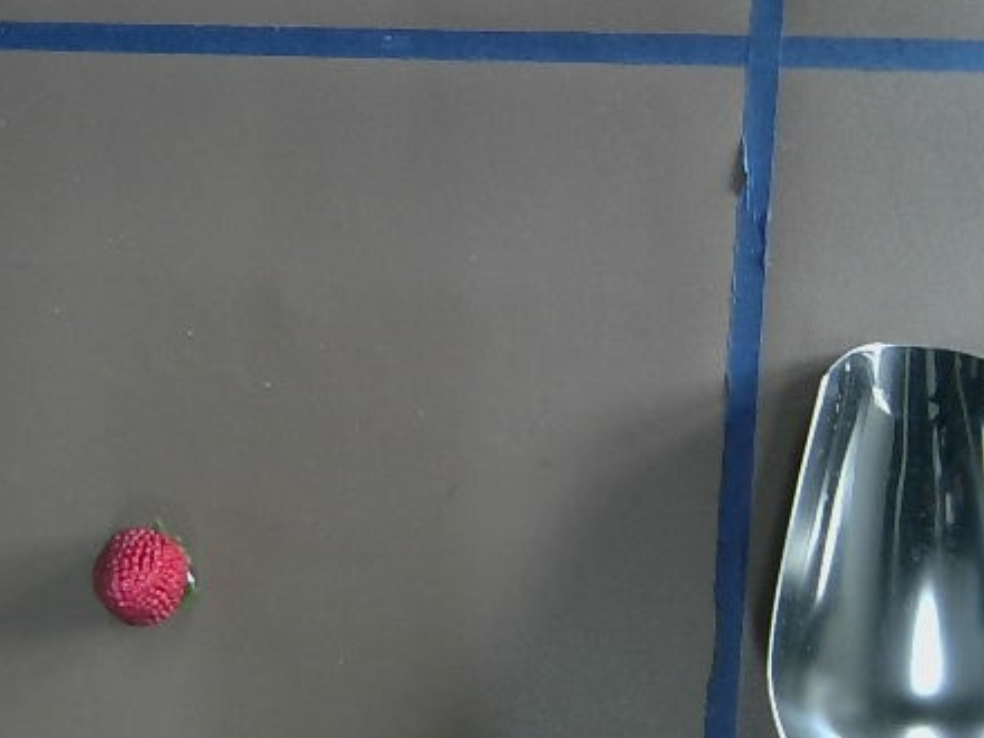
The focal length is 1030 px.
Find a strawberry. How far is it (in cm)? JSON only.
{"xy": [139, 573], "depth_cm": 33.4}
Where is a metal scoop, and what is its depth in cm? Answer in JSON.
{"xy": [940, 602], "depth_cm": 30.7}
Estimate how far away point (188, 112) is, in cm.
35.6
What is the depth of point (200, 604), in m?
0.36
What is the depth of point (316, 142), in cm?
35.1
